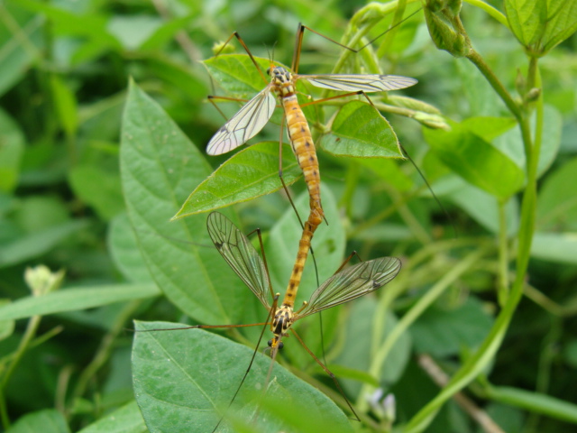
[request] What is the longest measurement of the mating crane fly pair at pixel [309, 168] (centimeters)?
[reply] 4.8 centimeters
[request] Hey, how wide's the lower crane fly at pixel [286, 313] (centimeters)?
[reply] 2.1 centimeters
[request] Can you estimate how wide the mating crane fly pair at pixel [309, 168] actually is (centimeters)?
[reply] 2.3 centimeters
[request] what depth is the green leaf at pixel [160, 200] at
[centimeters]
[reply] 9.7 centimeters
